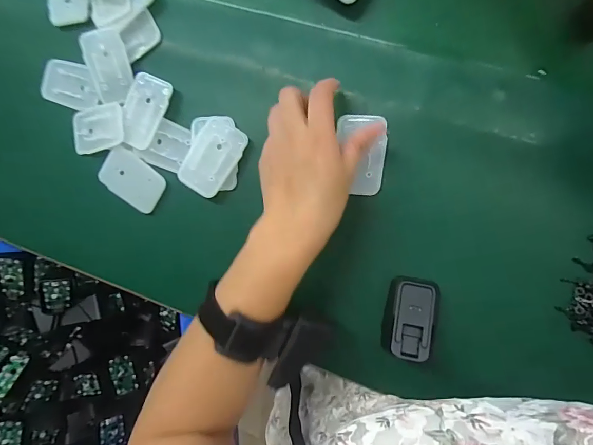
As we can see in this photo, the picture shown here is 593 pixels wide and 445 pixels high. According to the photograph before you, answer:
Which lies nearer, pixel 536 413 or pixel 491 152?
pixel 536 413

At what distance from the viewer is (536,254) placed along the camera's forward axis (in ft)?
1.054

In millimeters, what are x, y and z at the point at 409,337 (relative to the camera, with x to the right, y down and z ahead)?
(93, 94, 309)

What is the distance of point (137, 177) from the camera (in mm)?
381

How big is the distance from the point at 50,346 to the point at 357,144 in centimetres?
57.1

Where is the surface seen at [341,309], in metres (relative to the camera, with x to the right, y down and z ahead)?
(0.042, 0.080, 0.350)

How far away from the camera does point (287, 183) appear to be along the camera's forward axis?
0.930 ft

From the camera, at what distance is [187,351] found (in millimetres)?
293

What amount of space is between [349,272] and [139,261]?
0.587 meters

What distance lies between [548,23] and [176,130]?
34.0 cm

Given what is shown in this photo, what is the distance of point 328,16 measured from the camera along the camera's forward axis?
13.90 inches

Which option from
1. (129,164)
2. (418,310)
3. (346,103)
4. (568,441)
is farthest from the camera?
(129,164)

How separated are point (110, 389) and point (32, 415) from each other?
0.118 meters

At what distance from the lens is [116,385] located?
567 millimetres

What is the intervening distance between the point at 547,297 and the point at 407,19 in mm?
271

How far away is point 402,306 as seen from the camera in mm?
315

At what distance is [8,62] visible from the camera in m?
0.608

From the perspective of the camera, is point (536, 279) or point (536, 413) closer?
point (536, 413)

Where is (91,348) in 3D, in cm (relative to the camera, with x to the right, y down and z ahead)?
(-30.2, 18.6, 57.3)

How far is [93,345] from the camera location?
22.48 inches

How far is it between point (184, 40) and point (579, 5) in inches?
13.54

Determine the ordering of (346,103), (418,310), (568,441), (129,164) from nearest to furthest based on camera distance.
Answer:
(568,441)
(418,310)
(346,103)
(129,164)

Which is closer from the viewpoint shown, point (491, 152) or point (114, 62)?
point (491, 152)
